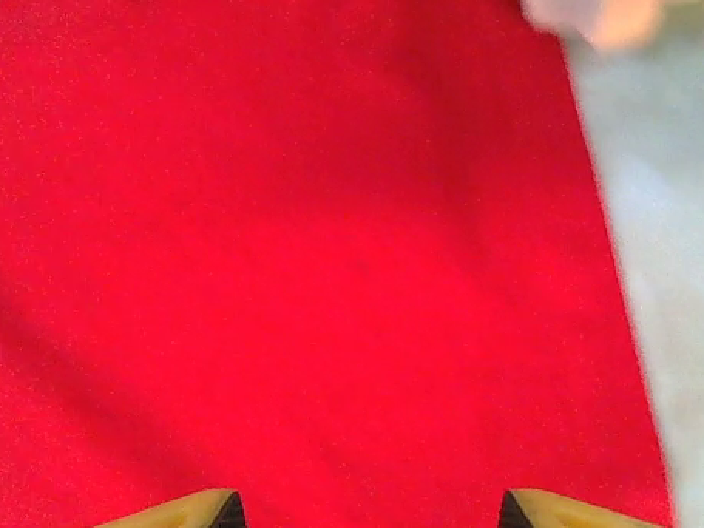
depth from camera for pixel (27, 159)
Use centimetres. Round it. The depth is 19 cm.
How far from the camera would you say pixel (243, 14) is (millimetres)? 177 mm.
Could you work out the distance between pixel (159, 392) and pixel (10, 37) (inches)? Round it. Approximately 5 in.
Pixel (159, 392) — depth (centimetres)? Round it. It's about 18 cm away.
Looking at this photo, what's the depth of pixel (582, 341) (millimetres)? Looks like 167 mm.
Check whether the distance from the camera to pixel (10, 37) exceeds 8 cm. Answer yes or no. Yes.
